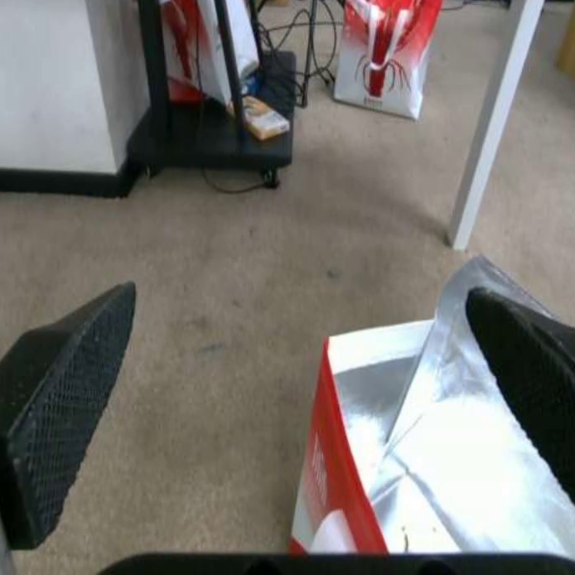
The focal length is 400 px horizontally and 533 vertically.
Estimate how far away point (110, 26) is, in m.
0.90
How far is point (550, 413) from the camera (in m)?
0.09
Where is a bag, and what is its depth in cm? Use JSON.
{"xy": [388, 12], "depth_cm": 120.0}
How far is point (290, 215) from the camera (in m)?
0.95
